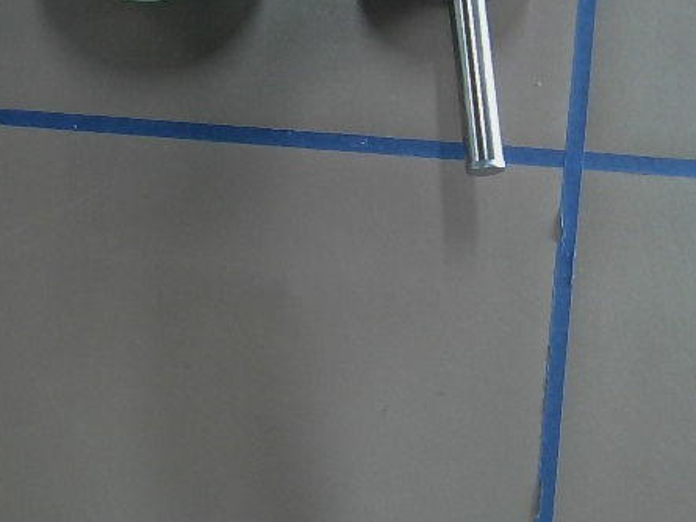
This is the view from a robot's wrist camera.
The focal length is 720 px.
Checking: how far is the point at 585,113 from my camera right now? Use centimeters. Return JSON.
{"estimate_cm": 41.7}

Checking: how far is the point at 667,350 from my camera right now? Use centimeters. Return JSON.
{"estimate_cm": 41.7}

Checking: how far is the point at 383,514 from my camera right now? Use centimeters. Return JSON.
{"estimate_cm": 41.4}

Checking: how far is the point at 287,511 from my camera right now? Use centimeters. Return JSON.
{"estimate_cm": 41.3}

